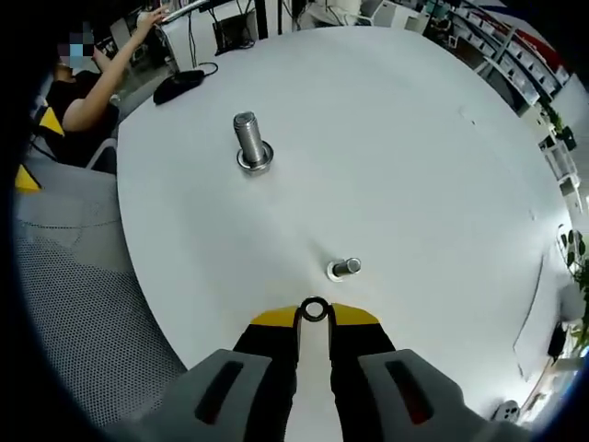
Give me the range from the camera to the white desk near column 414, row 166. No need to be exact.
203 mm
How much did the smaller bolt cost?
The photo can't show what the smaller bolt cost.
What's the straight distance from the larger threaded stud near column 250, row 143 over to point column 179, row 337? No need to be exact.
205 mm
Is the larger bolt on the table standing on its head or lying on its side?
The larger bolt is standing on its head.
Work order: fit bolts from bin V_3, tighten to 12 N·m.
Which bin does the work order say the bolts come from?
Bin V_3
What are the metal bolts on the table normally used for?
Fastening
